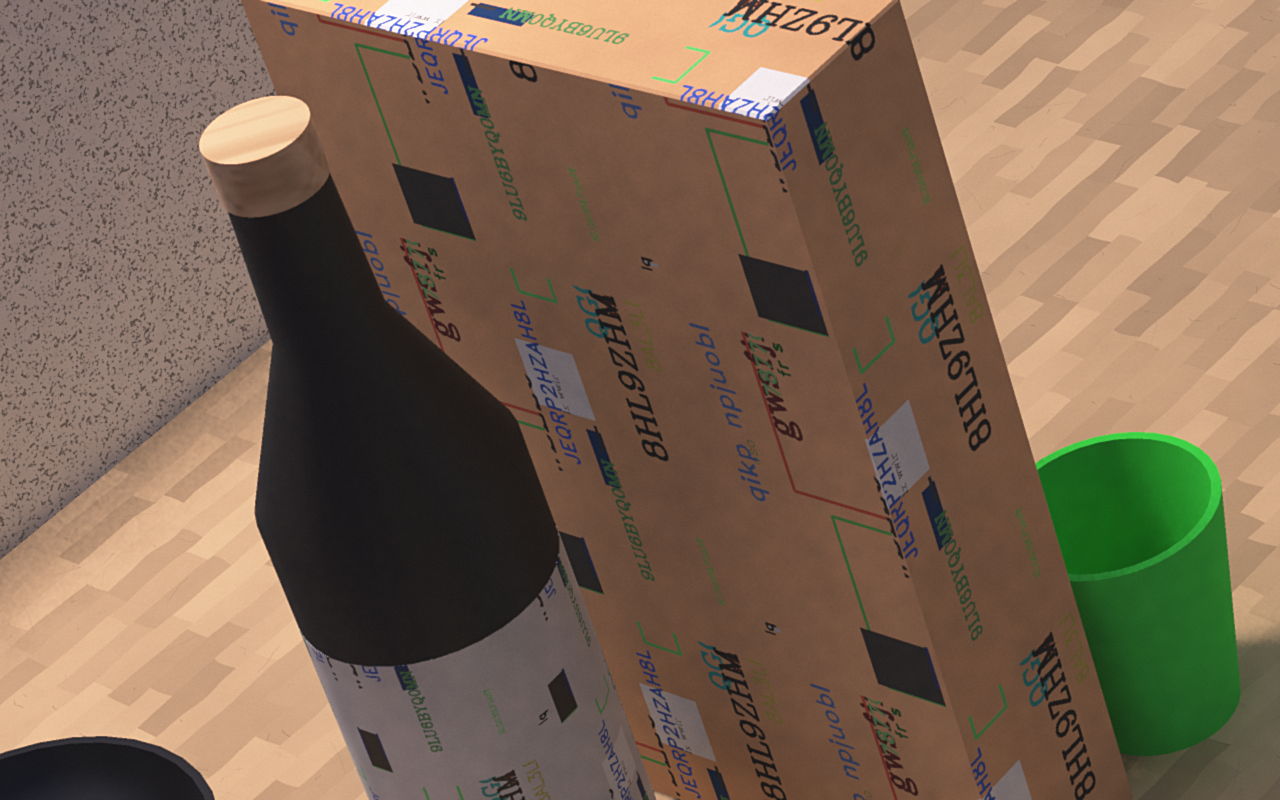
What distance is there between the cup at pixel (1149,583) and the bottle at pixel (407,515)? About 0.23 m
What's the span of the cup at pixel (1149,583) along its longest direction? About 0.09 m
